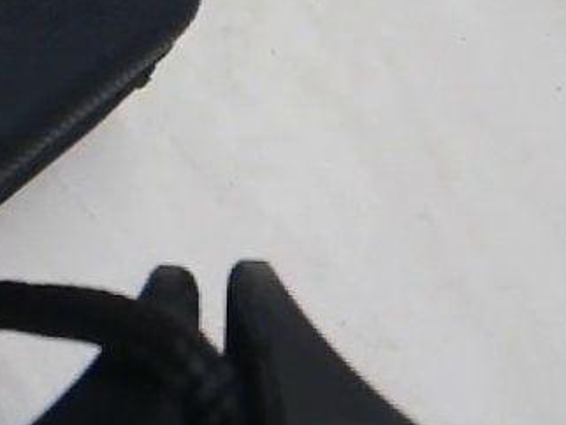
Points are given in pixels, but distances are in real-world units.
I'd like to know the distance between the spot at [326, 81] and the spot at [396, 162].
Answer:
3.7 cm
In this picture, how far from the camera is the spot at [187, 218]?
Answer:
24.1 cm
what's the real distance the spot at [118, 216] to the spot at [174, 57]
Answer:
5.5 cm
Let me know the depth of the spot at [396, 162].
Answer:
29.9 cm
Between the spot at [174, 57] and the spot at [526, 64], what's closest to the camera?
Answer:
the spot at [174, 57]
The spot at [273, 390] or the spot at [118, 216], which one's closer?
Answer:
the spot at [273, 390]
